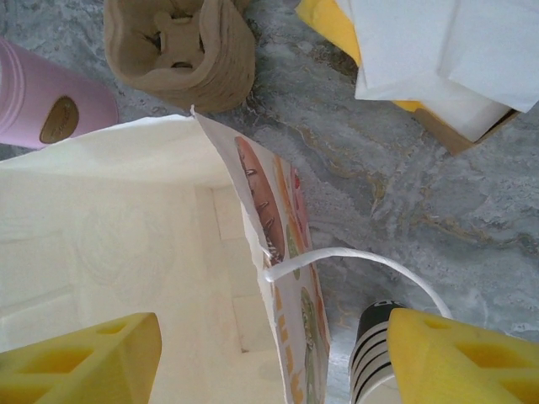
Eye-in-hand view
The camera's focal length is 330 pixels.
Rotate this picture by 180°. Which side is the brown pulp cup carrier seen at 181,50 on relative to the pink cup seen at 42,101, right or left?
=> left
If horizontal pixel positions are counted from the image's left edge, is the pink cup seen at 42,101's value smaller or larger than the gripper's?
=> smaller
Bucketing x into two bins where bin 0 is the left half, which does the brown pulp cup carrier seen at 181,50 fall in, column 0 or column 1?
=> column 0
